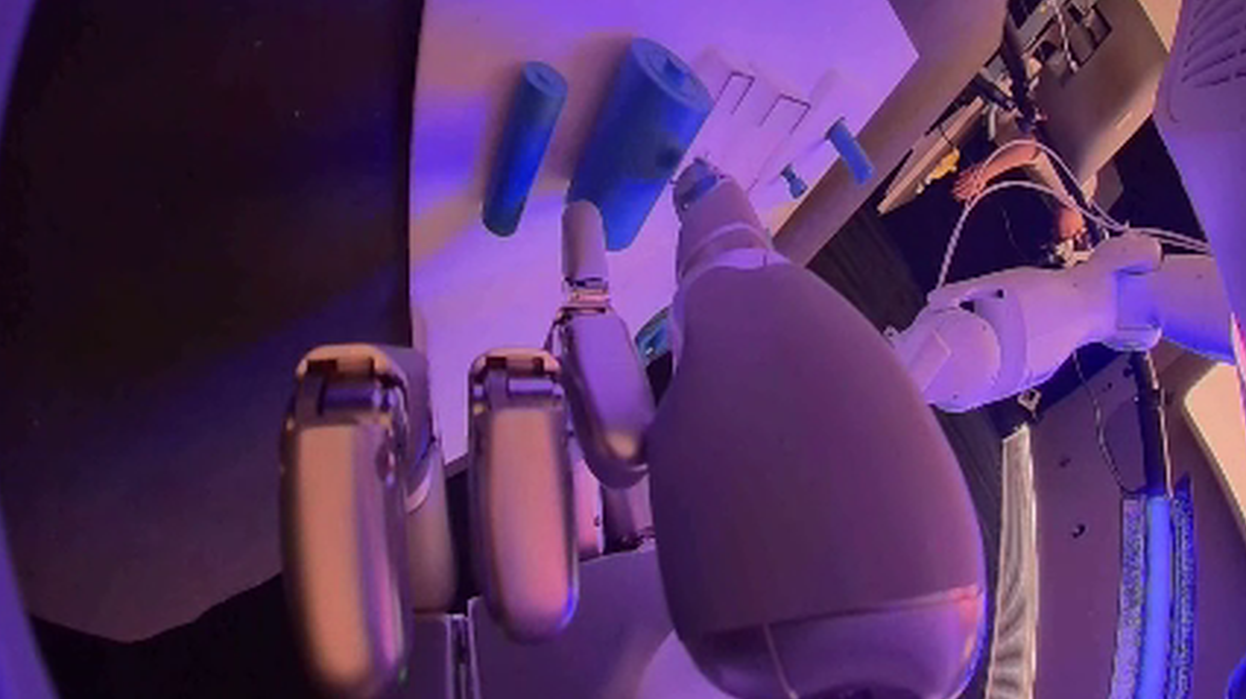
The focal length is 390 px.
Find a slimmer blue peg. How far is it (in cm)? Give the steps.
Pixel: (525, 141)
Endpoints: (492, 233), (548, 66)
Apparent span = √((548 − 492)² + (233 − 66)²) = 176 px
Real span ≈ 4.8 cm
Depth = focal length × real span / apparent span = 390 × 4.8 / 176 = 10.6 cm
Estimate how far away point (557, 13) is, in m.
0.096
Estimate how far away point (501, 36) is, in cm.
9.0
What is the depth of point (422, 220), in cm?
11.7
